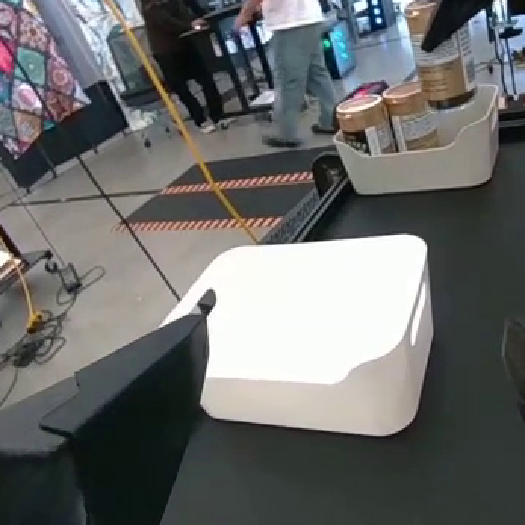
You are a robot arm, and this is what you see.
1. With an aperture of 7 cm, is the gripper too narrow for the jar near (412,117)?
no
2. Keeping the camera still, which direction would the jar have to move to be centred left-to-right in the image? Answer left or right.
left
